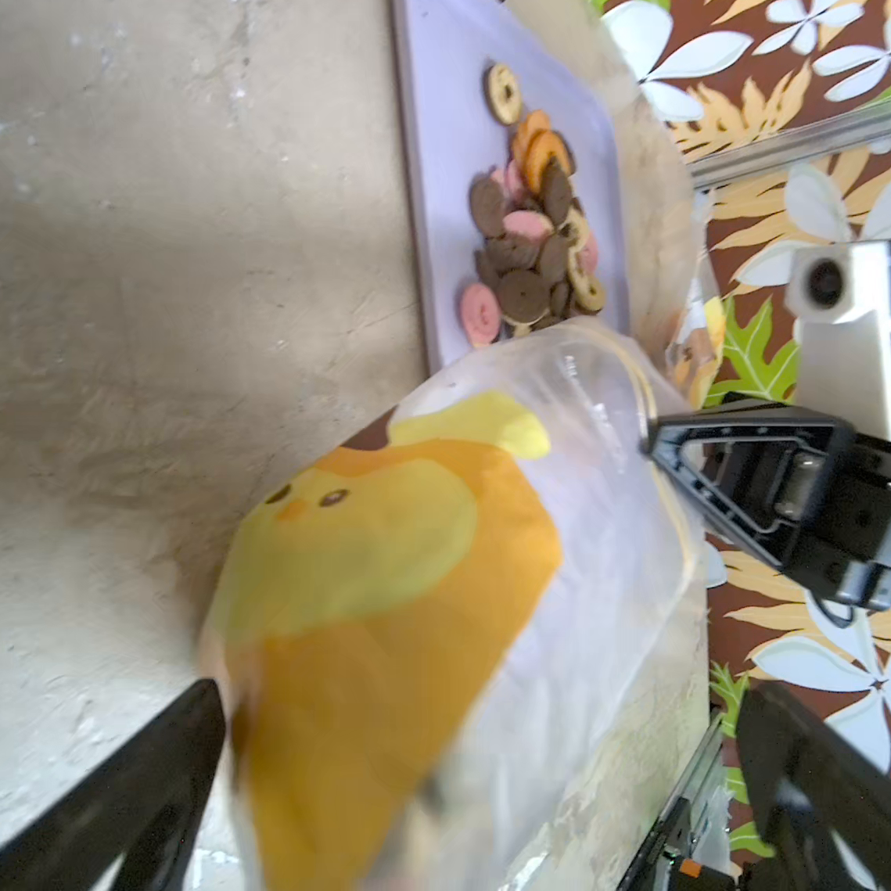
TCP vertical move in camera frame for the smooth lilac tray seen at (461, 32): up
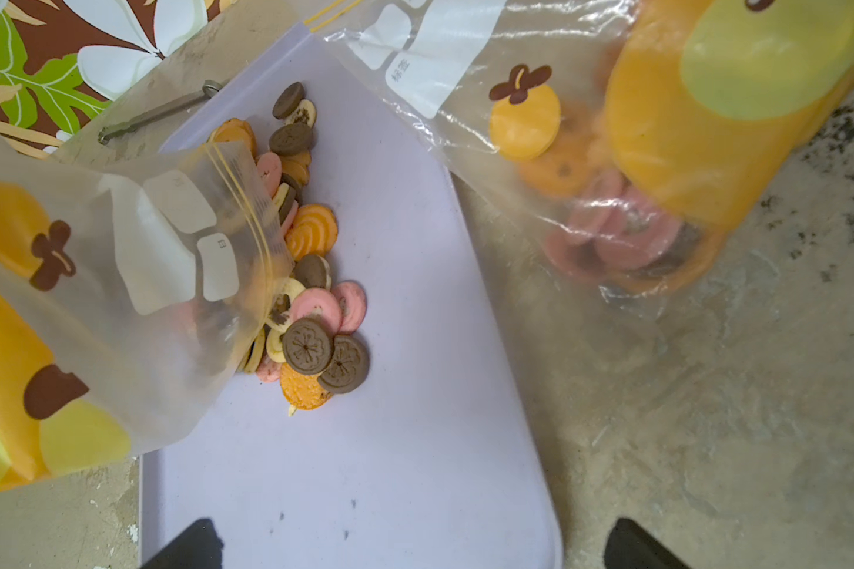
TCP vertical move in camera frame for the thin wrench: up
